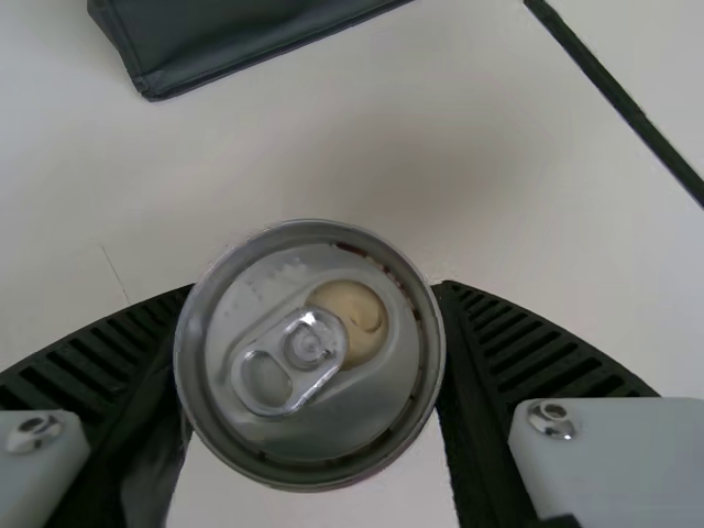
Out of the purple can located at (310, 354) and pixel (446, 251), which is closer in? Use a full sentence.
Of the two, the purple can located at (310, 354) and pixel (446, 251), the one nearest the camera is the purple can located at (310, 354).
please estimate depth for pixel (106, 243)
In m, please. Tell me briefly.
The distance between the lens and pixel (106, 243) is 0.236 m.
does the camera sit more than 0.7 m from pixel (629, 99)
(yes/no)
no
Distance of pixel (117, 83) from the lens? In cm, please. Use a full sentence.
From the viewpoint of this photo, pixel (117, 83) is 26.5 cm away.
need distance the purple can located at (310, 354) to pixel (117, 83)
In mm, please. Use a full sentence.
Measured in 3D, the distance from the purple can located at (310, 354) to pixel (117, 83) is 257 mm.
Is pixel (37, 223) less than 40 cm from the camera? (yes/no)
yes
